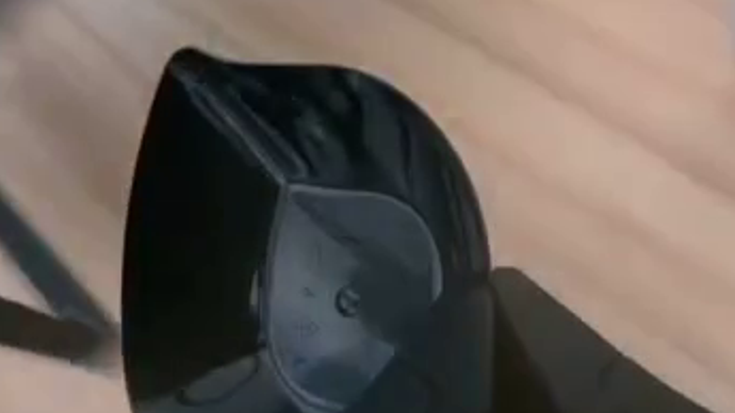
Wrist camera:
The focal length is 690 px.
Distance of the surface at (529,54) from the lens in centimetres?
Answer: 27.4
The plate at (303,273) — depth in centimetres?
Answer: 12.8
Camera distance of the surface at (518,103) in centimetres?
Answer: 26.7
